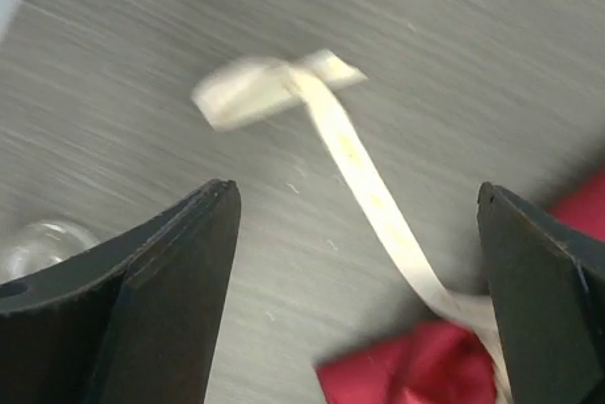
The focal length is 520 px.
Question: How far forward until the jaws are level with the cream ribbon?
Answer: 20.3 cm

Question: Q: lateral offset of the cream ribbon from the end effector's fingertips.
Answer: left by 8.7 cm

